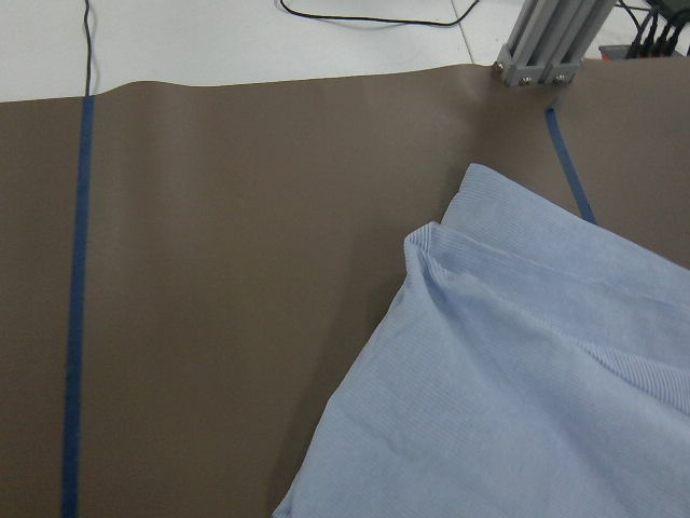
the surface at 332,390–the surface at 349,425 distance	26 mm.
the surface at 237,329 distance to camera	350 mm.
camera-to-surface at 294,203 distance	397 mm.
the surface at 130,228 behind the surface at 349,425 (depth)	58 mm.
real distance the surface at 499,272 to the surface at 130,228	281 mm.
